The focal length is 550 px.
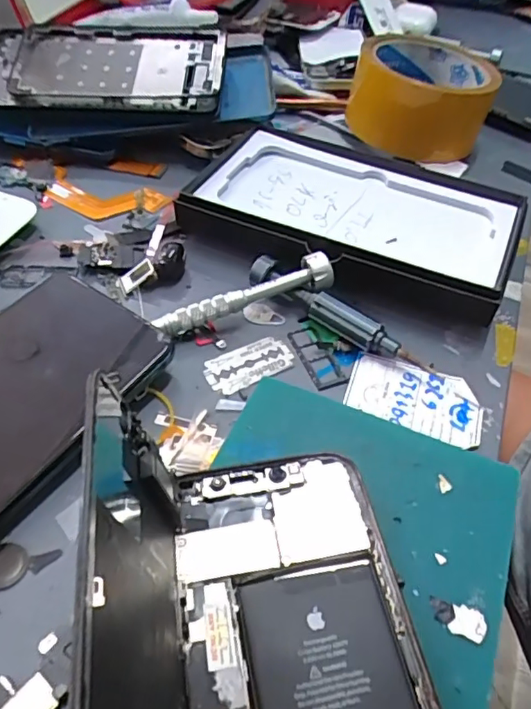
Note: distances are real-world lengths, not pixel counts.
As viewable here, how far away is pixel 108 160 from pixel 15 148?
2.33 inches

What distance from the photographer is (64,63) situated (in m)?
0.375

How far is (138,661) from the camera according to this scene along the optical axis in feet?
0.498

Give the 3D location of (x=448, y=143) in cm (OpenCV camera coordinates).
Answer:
(12.9, -14.9, 38.7)

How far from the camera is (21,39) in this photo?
38.1cm

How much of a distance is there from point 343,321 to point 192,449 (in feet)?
0.306

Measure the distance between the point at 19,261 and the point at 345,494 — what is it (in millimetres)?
215

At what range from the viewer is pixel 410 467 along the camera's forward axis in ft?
0.677

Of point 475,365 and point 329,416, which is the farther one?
point 475,365

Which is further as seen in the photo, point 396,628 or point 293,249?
point 293,249

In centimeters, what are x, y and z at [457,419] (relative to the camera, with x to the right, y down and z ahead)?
(8.5, 2.9, 24.3)

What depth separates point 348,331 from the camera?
0.852 ft

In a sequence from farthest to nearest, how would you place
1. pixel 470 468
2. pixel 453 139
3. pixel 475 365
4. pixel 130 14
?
1. pixel 130 14
2. pixel 453 139
3. pixel 475 365
4. pixel 470 468

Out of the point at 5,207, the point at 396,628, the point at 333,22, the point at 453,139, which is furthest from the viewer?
the point at 333,22

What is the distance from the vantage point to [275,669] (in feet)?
0.506

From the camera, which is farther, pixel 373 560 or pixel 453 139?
pixel 453 139

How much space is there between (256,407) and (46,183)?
0.733 ft

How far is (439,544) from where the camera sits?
0.187m

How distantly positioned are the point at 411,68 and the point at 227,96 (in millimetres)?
145

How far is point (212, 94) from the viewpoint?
35.1 cm

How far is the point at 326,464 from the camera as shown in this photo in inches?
7.76

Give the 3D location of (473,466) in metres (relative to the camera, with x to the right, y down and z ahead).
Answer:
(0.079, 0.042, 0.208)

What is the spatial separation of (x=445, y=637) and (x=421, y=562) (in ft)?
0.074
